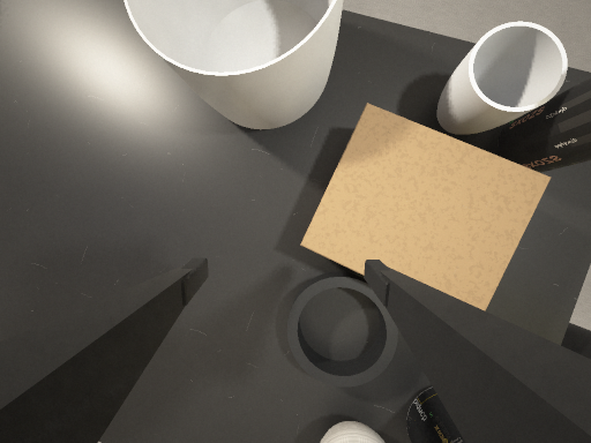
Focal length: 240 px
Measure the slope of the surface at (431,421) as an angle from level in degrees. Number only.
90
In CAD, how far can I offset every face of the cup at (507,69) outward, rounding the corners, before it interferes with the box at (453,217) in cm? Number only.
2.0
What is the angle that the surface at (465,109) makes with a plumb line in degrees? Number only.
2
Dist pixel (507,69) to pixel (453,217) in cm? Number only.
13.0
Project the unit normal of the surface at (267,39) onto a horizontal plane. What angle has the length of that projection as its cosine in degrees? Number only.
90
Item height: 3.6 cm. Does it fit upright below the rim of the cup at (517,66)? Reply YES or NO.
YES
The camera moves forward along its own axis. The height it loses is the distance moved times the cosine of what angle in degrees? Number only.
6
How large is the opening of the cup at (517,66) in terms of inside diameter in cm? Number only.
5.5
